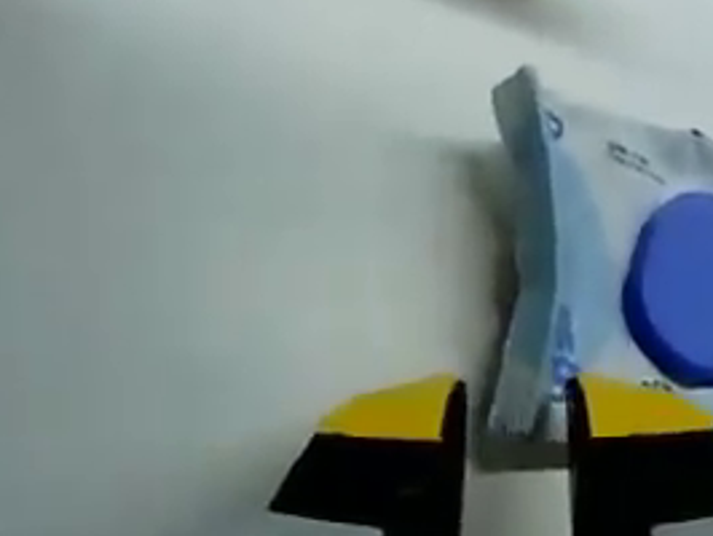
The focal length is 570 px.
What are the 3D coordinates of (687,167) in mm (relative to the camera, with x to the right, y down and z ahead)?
(117, -33, 175)

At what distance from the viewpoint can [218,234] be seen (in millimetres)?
138

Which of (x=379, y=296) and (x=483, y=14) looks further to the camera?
(x=483, y=14)

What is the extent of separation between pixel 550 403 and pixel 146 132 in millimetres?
123

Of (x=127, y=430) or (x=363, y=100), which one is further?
(x=363, y=100)

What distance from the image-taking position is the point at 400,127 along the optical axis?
0.17 metres

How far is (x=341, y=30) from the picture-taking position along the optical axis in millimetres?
178

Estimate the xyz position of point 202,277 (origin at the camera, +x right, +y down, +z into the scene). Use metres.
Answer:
(-0.037, 0.004, 0.133)

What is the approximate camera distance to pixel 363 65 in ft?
0.57

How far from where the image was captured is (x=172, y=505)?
0.360ft

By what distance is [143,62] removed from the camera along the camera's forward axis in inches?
5.91

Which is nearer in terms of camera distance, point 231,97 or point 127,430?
point 127,430

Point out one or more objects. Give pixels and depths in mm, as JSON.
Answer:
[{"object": "white table", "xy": [100, 191], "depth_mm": 132}]

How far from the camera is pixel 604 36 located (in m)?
0.23

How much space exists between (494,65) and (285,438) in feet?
0.48

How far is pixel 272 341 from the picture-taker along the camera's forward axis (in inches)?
5.17

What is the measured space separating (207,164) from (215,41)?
44 mm

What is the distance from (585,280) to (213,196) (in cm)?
10.0
